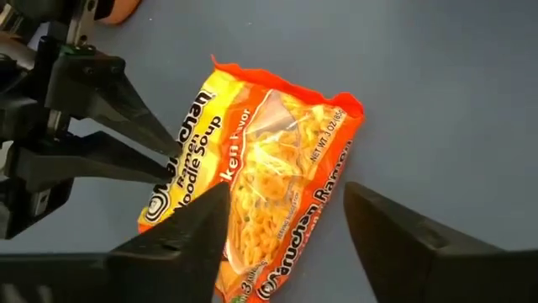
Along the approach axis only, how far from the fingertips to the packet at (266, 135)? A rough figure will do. 6 cm
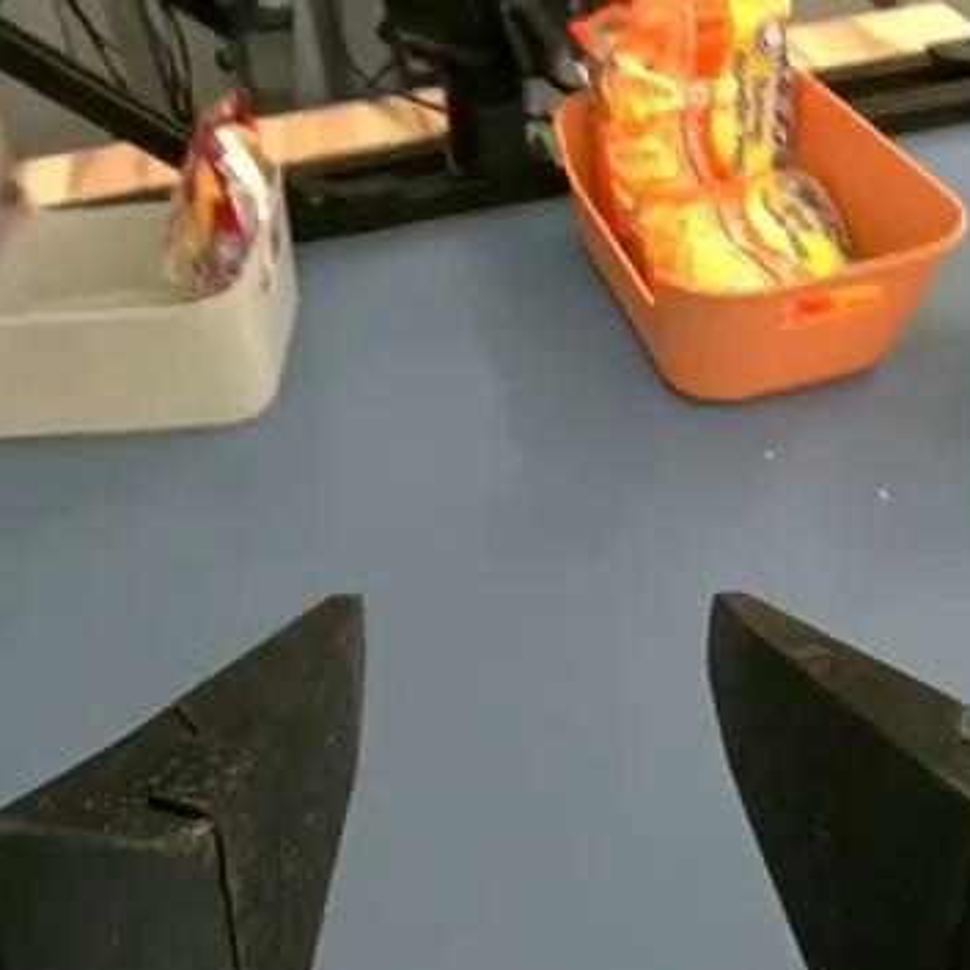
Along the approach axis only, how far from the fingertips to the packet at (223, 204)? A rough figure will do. 33 cm
